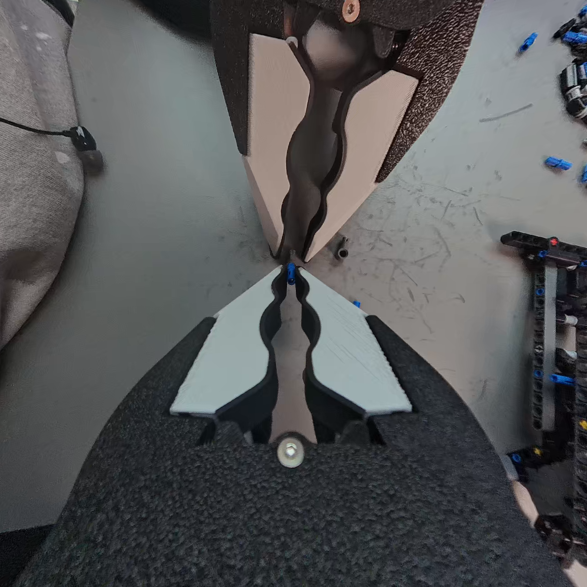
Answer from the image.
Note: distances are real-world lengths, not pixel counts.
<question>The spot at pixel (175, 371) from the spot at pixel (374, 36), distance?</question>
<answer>0.134 metres</answer>
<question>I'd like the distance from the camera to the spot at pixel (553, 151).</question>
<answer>0.186 metres</answer>
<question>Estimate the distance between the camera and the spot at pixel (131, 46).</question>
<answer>0.169 metres</answer>
